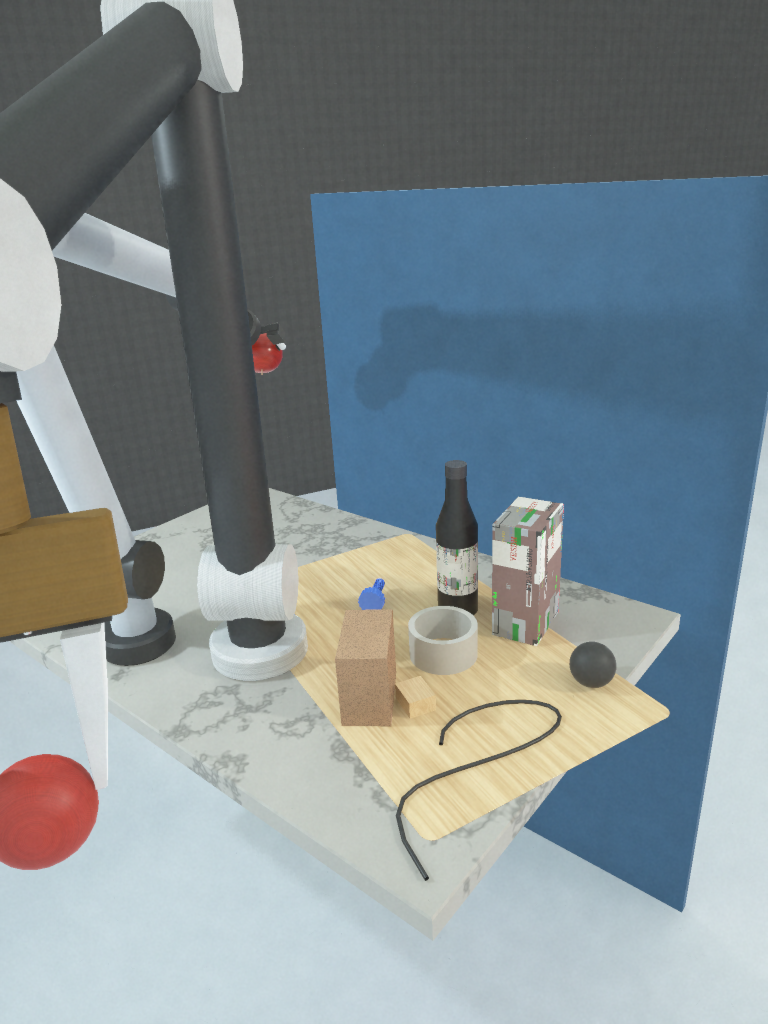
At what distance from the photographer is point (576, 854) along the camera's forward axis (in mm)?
1753

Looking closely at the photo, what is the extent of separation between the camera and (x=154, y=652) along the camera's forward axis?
102.7 centimetres

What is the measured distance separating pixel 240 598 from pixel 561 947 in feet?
3.768

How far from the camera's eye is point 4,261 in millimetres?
399

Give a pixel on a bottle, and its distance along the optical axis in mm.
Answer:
(457, 543), 1033 mm

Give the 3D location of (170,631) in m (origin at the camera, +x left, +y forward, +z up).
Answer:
(0.302, 1.049, -0.169)

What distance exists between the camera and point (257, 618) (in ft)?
3.168

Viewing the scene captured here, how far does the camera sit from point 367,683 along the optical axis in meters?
0.858

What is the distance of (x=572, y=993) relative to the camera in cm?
146.4

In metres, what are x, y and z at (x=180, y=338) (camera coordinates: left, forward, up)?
(0.906, 3.305, 0.772)

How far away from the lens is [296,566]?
3.346 feet

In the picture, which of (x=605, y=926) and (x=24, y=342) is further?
(x=605, y=926)

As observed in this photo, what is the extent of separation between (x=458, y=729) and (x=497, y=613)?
202 mm

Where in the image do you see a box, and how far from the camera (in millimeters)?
(526, 569), 972 millimeters

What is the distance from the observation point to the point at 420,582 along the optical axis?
118.7cm

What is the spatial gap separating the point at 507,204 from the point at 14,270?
1.052m

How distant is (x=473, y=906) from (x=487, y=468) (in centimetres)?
97.3

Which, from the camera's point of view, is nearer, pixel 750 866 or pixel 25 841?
pixel 25 841

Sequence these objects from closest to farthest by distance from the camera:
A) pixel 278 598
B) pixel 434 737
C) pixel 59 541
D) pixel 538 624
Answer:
pixel 59 541 < pixel 434 737 < pixel 278 598 < pixel 538 624
